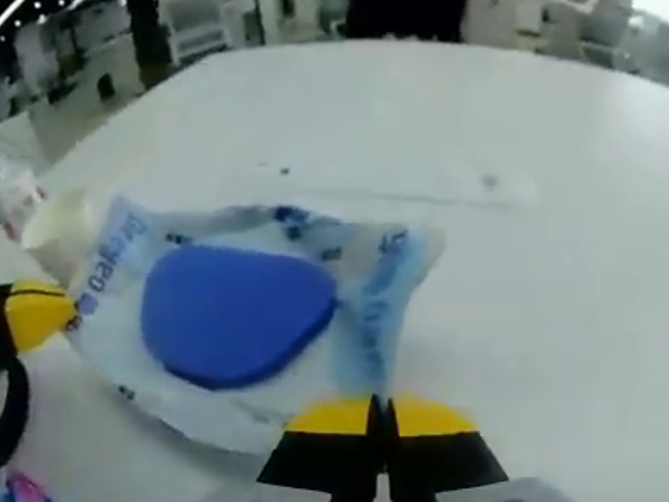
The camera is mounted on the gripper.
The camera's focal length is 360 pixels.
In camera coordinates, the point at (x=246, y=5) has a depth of 2750mm.
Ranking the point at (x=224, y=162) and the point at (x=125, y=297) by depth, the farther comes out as the point at (x=224, y=162).
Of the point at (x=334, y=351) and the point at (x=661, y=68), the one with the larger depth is the point at (x=661, y=68).
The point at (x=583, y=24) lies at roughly 1760mm from the camera.
